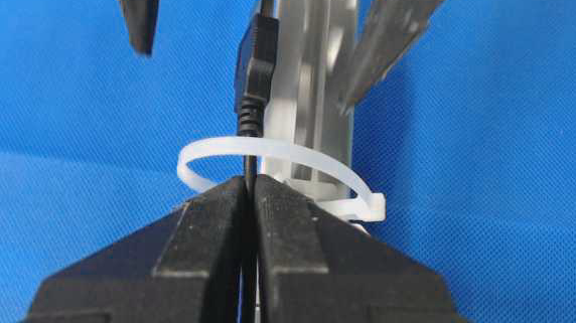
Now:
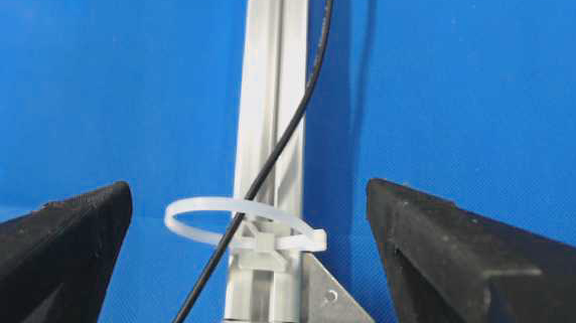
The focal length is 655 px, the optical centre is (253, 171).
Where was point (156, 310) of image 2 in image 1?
hidden
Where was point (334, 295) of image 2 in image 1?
hidden
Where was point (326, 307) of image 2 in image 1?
hidden
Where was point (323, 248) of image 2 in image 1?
[381, 218]
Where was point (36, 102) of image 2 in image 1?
[14, 22]
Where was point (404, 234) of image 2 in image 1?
on the gripper
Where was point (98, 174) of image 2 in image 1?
[87, 114]
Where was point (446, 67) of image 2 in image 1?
[523, 5]
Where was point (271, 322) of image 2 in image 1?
hidden
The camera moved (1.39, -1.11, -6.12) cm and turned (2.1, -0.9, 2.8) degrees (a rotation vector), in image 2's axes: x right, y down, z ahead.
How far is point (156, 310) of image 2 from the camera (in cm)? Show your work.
Same point in image 1: hidden, so can't triangulate
Depth by eye ≈ 28.4 cm
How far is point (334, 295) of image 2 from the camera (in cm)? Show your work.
Same point in image 1: hidden, so can't triangulate
Depth by eye ≈ 25.9 cm
